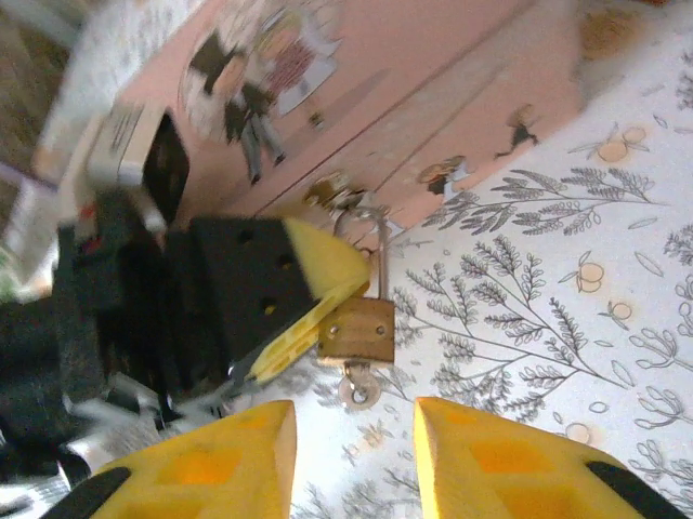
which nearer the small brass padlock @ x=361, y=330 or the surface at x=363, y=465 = the small brass padlock @ x=361, y=330
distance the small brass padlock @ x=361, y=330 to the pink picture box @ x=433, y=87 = 4in
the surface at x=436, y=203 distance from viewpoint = 9in
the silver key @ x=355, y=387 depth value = 6in
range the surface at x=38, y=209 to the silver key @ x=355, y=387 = 22in
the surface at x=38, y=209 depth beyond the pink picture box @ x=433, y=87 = 14in
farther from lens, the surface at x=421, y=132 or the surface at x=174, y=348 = the surface at x=421, y=132
